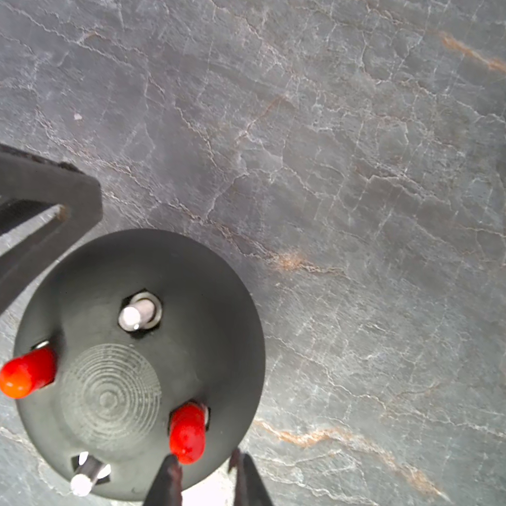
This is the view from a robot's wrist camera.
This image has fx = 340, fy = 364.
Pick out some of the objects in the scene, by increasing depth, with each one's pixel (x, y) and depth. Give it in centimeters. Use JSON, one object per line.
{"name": "metal bolt", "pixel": [143, 311], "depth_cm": 11.6}
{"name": "metal bolt", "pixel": [90, 470], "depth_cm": 11.6}
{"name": "black round disc", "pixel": [112, 397], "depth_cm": 11.6}

